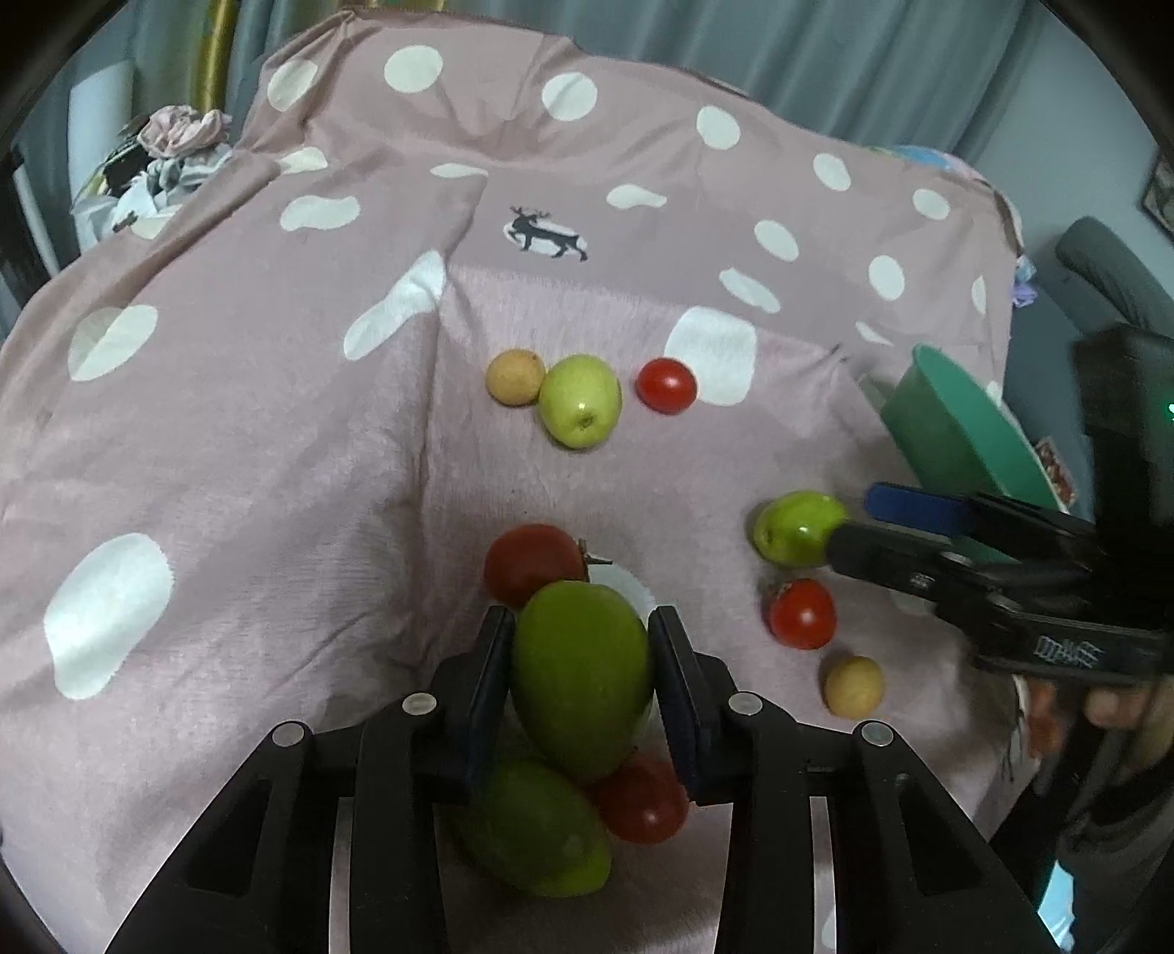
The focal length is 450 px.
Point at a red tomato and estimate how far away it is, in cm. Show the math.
Location: (666, 386)
Edges: (638, 372), (695, 400)
Span in pixels = sqrt((695 - 638)^2 + (400 - 372)^2) = 64 px
True span: about 3.3 cm
Distance = focal length * true span / span in pixels = 450 * 3.3 / 64 = 23.2 cm
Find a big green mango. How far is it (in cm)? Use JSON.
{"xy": [582, 676], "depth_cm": 9.4}
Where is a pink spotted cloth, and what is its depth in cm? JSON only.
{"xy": [257, 441], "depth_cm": 14.8}
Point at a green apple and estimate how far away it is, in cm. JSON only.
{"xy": [580, 401], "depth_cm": 17.6}
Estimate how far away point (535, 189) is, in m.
0.39
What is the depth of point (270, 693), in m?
0.09
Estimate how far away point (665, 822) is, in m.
0.10
